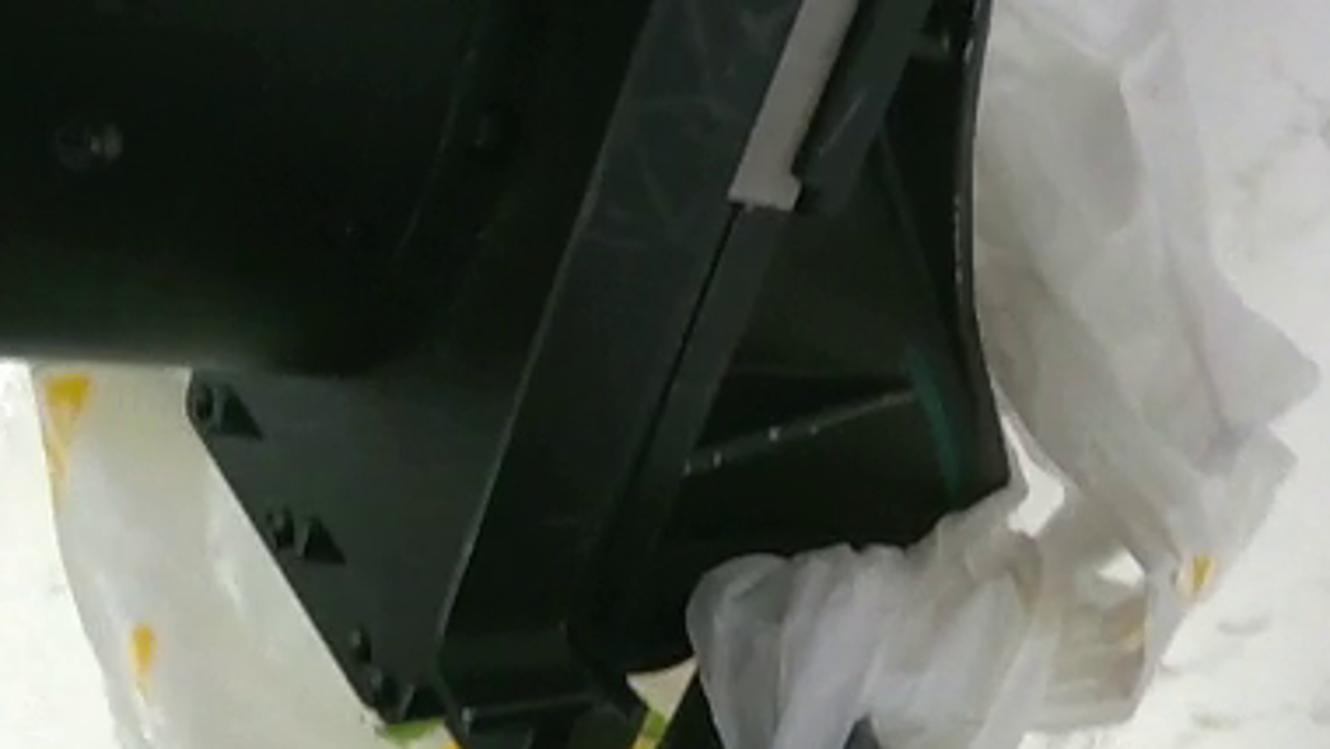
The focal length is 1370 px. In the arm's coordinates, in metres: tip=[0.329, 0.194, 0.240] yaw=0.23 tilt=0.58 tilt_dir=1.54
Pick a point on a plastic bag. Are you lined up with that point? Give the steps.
Plastic bag: at (1030, 614)
Spot straight below the gripper: (636, 297)
Error right in the picture ≈ 0.027 m
Error up in the picture ≈ 0.006 m, after correcting for the viewing angle (in raw pixels, the point is below the landing spot)
Picture right, in the arm's axes = (cos(yaw), sin(yaw)) = (cos(0.23), sin(0.23)) = (0.974, 0.228)
Picture up, in the arm's axes = (-sin(yaw), cos(yaw)) = (-0.228, 0.974)
Move = error right × picture right + error up × picture up = 0.027 × (0.974, 0.228) + 0.006 × (-0.228, 0.974) = (0.025, 0.012) m
Target = tip + move = (0.329, 0.194) + (0.025, 0.012) = (0.354, 0.206) m
Length of the move = √(0.025² + 0.012²) = 0.028 m
Lined up (within 0.02 m)? 0.028 ≥ 0.02, so no
